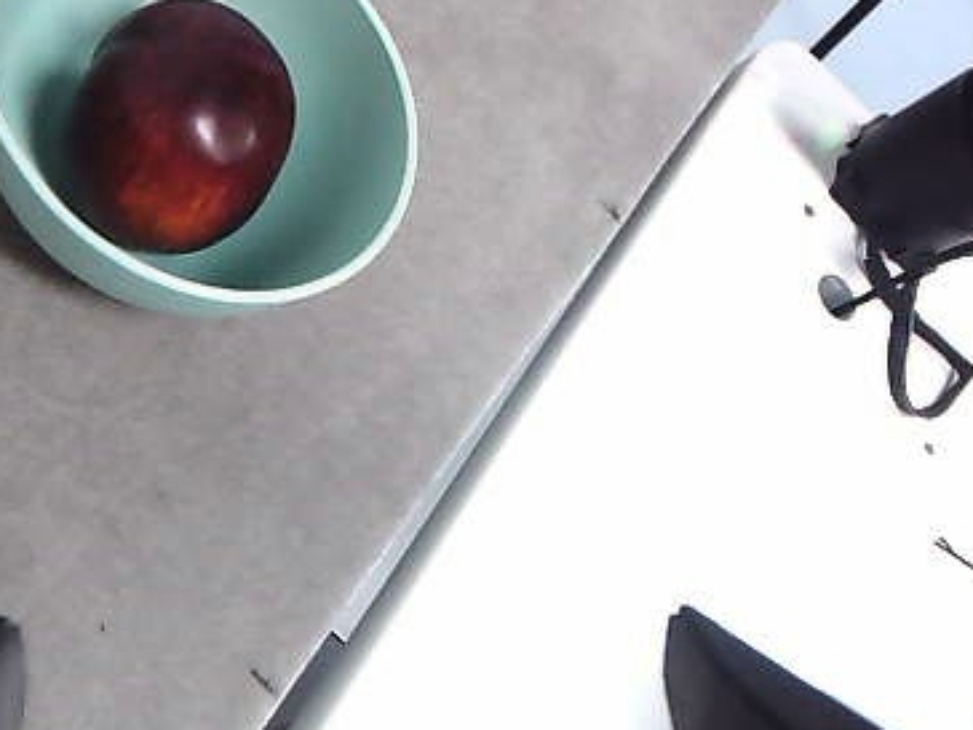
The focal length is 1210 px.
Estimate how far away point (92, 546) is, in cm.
31.2
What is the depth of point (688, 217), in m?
0.461
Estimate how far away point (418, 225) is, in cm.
39.8
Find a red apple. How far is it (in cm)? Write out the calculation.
Pixel: (183, 105)
Edges: (81, 84), (275, 172)
Span in the image = sqrt((275 - 81)^2 + (172 - 84)^2) = 213 px
Actual span ≈ 5.4 cm
Depth = focal length * actual span / span in the image = 1210 * 5.4 / 213 = 30.7 cm
